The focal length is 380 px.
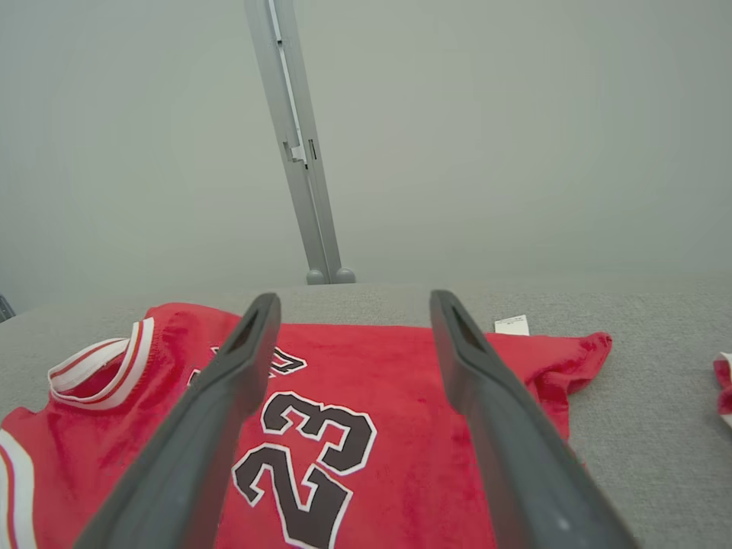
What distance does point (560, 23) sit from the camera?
0.537m

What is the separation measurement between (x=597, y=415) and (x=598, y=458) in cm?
3.2

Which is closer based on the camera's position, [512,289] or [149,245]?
[512,289]

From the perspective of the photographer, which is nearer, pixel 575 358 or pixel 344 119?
pixel 575 358

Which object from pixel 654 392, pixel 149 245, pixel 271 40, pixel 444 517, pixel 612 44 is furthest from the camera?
pixel 149 245

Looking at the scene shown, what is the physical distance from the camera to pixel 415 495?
0.686 feet

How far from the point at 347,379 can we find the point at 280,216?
0.538m

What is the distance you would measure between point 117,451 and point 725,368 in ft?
1.364

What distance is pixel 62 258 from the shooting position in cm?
91.1

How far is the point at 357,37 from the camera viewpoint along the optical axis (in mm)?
586

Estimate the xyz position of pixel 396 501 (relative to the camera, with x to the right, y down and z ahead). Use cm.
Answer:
(1.7, 12.6, 20.9)

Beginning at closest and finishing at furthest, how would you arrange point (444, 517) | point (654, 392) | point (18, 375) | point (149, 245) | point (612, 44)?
point (444, 517) → point (654, 392) → point (18, 375) → point (612, 44) → point (149, 245)

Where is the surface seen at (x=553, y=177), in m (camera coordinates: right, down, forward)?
(0.308, -0.160, 0.637)

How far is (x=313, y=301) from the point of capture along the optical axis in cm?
43.8

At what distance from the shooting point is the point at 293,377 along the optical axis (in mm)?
294

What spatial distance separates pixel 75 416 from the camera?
28.3 cm

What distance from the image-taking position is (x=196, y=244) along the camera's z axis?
823 millimetres

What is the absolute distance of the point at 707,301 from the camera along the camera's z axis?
0.347m

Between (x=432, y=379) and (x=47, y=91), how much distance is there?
36.96 inches

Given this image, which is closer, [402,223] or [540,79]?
[540,79]

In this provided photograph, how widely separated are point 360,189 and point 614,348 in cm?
49.9

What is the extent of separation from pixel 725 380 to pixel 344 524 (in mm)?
261

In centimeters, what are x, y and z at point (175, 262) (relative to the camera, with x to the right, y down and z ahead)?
(-44.9, -2.8, 85.6)
